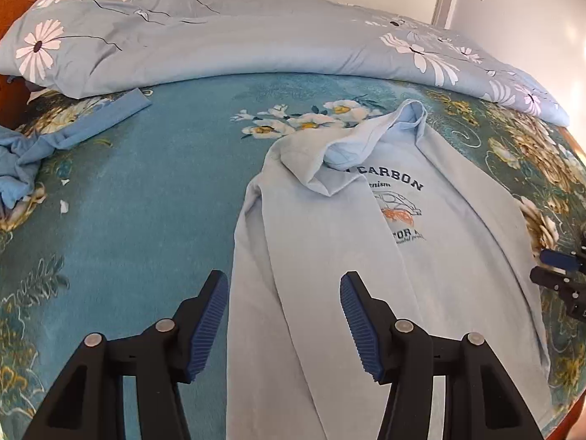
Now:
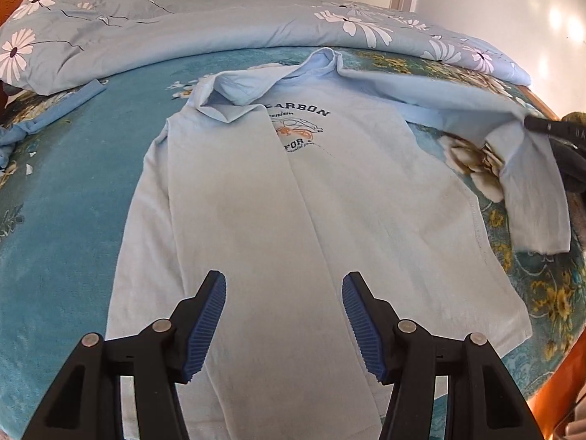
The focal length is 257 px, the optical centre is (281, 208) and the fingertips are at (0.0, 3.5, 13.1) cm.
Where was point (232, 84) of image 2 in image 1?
[337, 150]
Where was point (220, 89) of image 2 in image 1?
[325, 156]
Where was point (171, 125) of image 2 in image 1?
[265, 194]
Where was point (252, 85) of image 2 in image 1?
[356, 152]
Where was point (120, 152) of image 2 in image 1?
[188, 211]
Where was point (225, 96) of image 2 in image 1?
[326, 162]
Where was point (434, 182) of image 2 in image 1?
[511, 283]
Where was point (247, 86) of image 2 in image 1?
[350, 152]
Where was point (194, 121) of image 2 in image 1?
[289, 189]
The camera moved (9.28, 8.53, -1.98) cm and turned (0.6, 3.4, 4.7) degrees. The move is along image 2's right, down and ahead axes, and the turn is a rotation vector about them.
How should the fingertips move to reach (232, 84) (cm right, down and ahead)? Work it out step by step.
Same point in image 1: (337, 150)
Lens distortion: too large to triangulate
Depth ≈ 28.3 cm
Right of the camera ≈ -6.0 cm
Down from the camera ≈ -15.0 cm
Offset = (right, down, depth) - fingertips = (-6.0, -15.0, 28.3) - (0.0, 3.5, 13.1) = (-6.0, -18.5, 15.2) cm
Between the fingers? no
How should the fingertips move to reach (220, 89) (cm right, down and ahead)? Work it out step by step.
Same point in image 1: (325, 156)
Lens distortion: too large to triangulate
Depth ≈ 28.3 cm
Right of the camera ≈ -7.4 cm
Down from the camera ≈ -14.5 cm
Offset = (right, down, depth) - fingertips = (-7.4, -14.5, 28.3) - (0.0, 3.5, 13.1) = (-7.4, -18.0, 15.2) cm
Between the fingers? no
